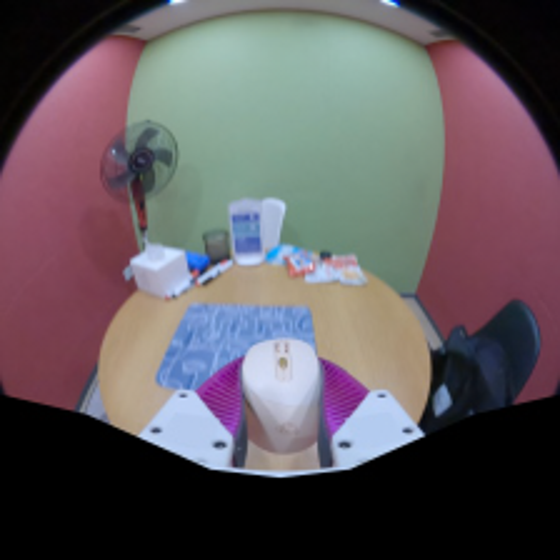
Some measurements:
1. How much distance separates the camera from the point at <253, 321>?
47.7 centimeters
2. How far into the scene is the point at <326, 241>, counting from the camera?
152.3 centimeters
3. What depth would a depth sensor at the camera report for the point at <358, 328>?
46.1 centimeters
4. In three-dimensional space, how far apart are the point at <381, 376> and the point at <326, 241>?
126.7 centimeters
5. In this picture, how far from the camera is the point at <276, 233>?
100.6 centimeters
